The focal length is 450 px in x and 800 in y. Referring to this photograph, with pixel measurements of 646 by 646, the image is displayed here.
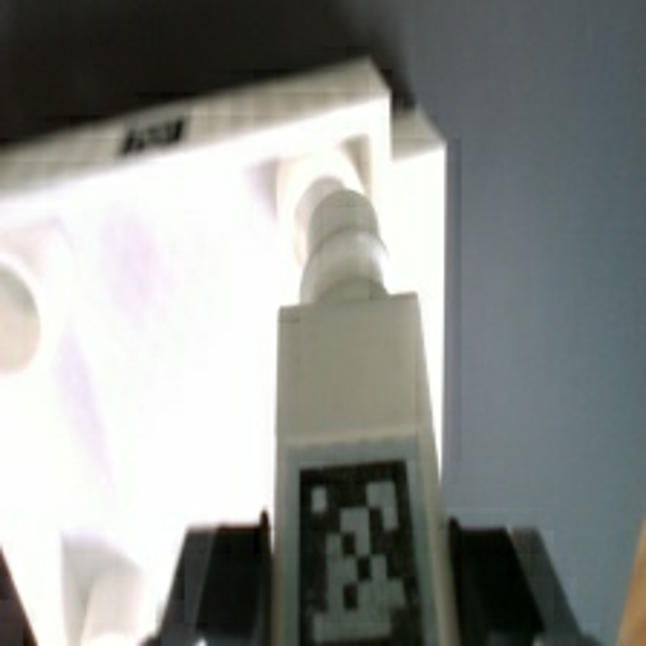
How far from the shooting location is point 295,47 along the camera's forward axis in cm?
17.5

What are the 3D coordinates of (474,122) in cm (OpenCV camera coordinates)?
(6.2, -4.7, 19.3)

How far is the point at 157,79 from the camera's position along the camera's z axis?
17.0 centimetres

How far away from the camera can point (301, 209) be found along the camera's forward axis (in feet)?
0.544

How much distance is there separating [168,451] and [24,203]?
3.54 inches

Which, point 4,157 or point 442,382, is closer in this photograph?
point 4,157

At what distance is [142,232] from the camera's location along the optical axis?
7.18 inches

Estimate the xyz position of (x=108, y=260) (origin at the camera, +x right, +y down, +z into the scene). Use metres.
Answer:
(-0.088, -0.013, 0.183)

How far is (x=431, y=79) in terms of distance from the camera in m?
0.186

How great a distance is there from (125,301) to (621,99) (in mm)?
219

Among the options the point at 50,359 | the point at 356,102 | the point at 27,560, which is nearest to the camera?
the point at 356,102

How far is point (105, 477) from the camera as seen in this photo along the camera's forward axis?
210mm

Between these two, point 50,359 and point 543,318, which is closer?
point 50,359

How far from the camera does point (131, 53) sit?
167 mm

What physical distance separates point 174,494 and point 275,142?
0.393 feet

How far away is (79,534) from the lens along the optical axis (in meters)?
0.216

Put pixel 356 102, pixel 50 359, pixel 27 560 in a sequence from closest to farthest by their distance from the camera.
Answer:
pixel 356 102 < pixel 50 359 < pixel 27 560

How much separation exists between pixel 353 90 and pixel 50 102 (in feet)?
0.362

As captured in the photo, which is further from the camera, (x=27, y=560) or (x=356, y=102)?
(x=27, y=560)

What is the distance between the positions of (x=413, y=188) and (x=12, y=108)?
14.7 cm

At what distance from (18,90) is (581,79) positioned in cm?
22.2

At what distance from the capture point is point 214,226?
7.34 inches

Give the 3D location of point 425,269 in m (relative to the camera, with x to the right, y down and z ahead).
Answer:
(0.039, -0.011, 0.180)
